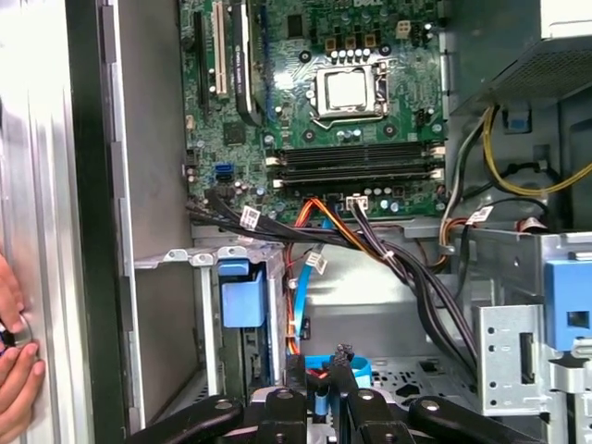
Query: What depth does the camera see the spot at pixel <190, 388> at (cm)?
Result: 31 centimetres from the camera.
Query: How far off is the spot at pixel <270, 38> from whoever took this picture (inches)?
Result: Close to 14 inches.
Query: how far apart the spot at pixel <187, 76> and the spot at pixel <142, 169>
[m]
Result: 0.13 metres
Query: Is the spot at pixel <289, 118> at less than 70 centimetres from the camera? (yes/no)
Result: yes
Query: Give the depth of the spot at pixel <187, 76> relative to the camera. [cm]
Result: Depth: 35 centimetres.
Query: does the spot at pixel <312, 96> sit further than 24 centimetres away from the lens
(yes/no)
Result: yes
